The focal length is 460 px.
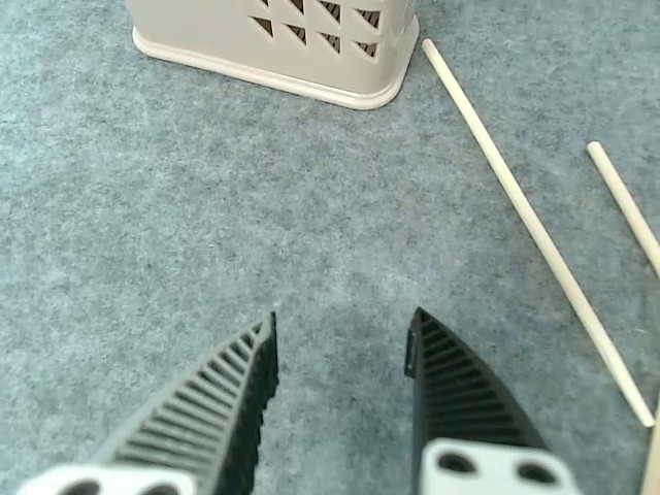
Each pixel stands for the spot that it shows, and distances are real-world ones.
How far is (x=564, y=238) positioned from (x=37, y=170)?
0.244 metres

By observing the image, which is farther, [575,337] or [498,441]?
[575,337]

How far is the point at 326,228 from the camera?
0.208m

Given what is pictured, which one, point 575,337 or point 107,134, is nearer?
point 575,337

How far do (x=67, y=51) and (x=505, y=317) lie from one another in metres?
0.261

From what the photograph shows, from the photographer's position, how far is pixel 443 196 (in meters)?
0.212

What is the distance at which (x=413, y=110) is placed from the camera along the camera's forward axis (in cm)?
23.2

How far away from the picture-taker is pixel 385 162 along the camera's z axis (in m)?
0.220

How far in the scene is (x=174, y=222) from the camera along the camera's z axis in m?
0.211

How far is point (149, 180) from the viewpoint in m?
0.220

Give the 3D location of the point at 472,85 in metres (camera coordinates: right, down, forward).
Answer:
(0.074, -0.083, 0.237)

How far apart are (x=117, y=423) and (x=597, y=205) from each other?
0.220 m

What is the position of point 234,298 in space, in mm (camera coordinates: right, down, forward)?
(-39, 21, 196)

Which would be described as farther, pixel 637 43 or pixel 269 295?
pixel 637 43

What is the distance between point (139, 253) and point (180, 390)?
0.126 m

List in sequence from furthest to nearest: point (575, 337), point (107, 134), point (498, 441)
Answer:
point (107, 134) → point (575, 337) → point (498, 441)

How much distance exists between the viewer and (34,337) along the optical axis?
0.192 m

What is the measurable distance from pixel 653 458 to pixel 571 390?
34mm

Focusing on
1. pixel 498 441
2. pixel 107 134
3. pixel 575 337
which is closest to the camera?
pixel 498 441

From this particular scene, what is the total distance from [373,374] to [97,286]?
123 mm

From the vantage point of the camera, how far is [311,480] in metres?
0.168

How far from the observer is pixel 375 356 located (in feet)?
0.605

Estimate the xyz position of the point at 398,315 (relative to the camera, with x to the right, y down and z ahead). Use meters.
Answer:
(0.029, 0.027, 0.191)
